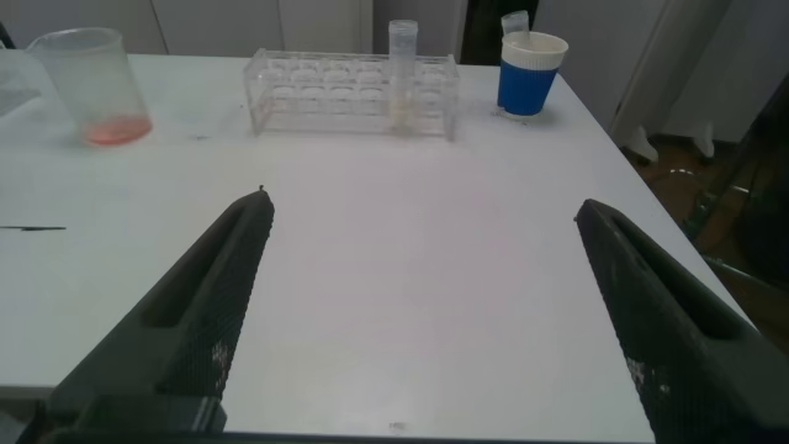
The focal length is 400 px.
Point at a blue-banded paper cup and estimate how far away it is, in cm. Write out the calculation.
Location: (533, 56)
Edges: (529, 115), (535, 32)
Apparent span = √((535 − 529)² + (115 − 32)²) = 83 px
True span ≈ 10.4 cm
Distance from the camera = focal length × true span ÷ apparent span = 400 × 10.4 ÷ 83 = 50.1 cm
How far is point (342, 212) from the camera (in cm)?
37.4
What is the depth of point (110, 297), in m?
0.297
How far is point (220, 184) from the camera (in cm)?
40.2
